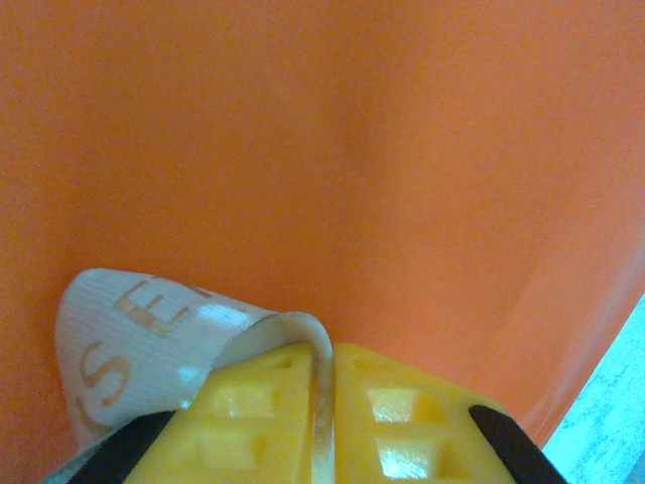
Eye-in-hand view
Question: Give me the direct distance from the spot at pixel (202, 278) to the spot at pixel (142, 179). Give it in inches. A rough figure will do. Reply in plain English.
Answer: Straight line: 1 in.

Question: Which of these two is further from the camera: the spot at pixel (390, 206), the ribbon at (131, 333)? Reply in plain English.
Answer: That's the spot at pixel (390, 206).

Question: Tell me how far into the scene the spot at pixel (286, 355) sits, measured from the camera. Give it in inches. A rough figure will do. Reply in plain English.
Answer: 3 in or so.

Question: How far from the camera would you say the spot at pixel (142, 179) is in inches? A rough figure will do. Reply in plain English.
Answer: Its depth is about 3 in.

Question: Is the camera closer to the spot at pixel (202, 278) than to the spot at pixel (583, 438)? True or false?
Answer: True.

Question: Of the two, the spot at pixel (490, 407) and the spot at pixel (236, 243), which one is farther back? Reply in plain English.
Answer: Probably the spot at pixel (236, 243).

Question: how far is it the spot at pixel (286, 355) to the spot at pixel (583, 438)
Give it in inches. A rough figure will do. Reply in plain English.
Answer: Close to 13 in.

